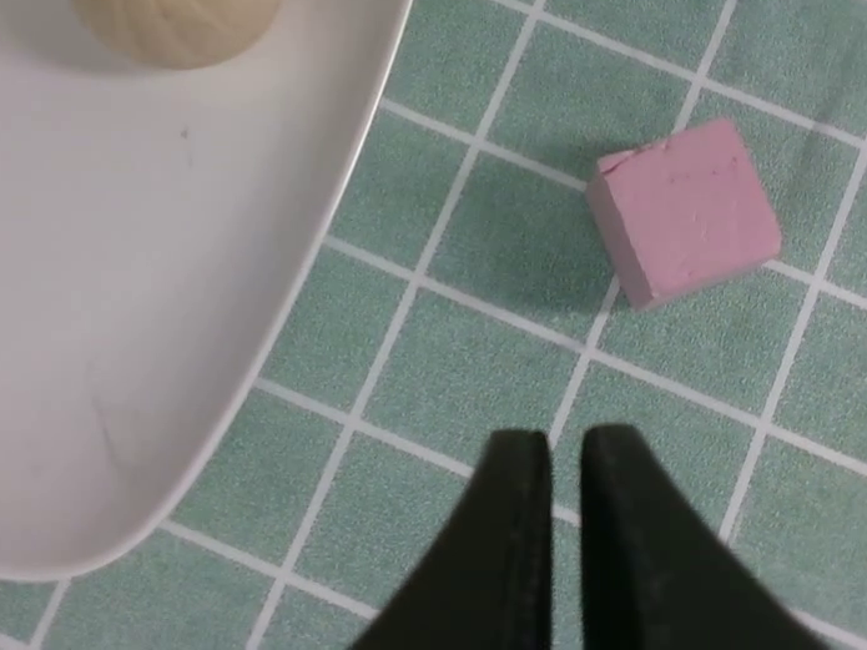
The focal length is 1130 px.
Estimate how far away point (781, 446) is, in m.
0.292
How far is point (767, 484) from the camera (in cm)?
29.0
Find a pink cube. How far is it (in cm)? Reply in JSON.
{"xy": [681, 208], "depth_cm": 26.7}
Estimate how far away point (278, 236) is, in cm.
28.1
